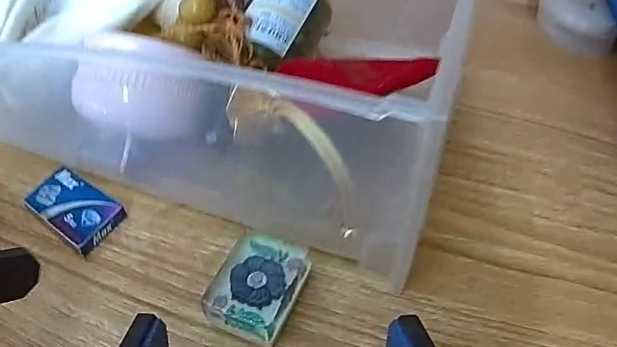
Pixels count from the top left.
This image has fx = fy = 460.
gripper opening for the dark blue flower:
0.7 inches
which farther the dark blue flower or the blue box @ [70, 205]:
the blue box
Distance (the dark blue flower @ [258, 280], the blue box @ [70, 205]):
3.7 inches
